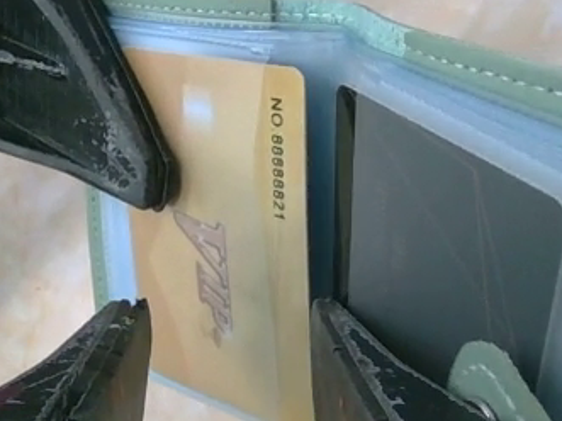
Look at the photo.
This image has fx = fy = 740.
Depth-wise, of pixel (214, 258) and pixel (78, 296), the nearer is pixel (214, 258).
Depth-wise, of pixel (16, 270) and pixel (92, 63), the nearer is pixel (92, 63).
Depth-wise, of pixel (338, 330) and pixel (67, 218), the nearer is pixel (338, 330).
